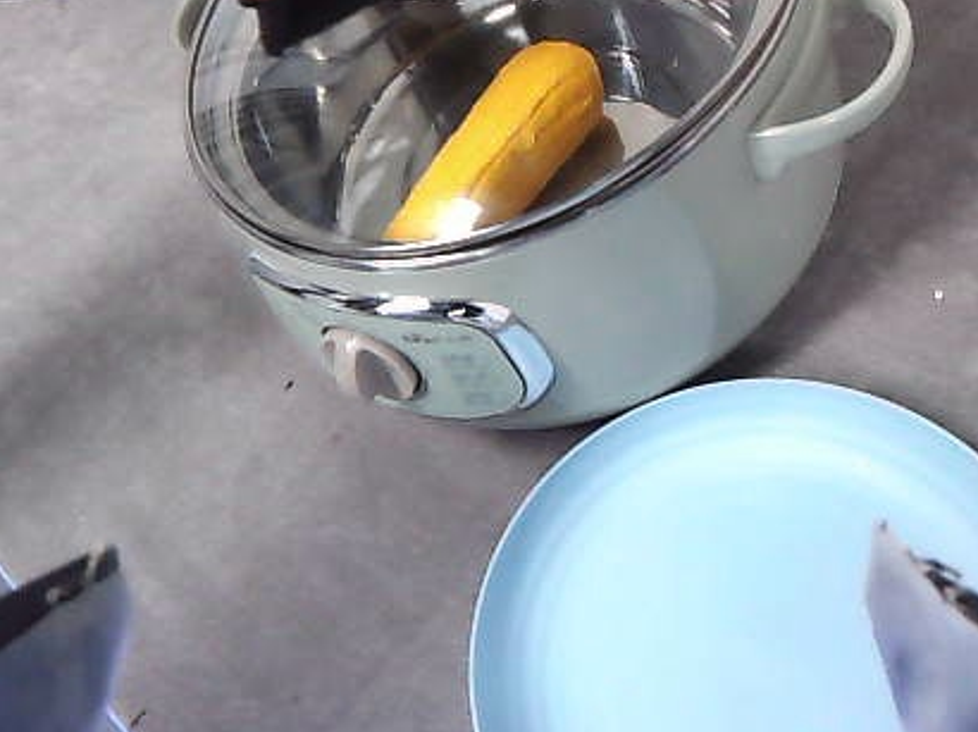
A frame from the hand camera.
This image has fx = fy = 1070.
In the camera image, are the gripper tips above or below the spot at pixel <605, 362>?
below
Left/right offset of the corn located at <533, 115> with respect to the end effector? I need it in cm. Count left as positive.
-1.1
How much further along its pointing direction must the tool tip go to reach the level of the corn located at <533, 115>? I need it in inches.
12.5
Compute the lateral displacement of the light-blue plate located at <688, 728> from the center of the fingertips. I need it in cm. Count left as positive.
-1.5
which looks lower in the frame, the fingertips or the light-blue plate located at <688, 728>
the light-blue plate located at <688, 728>
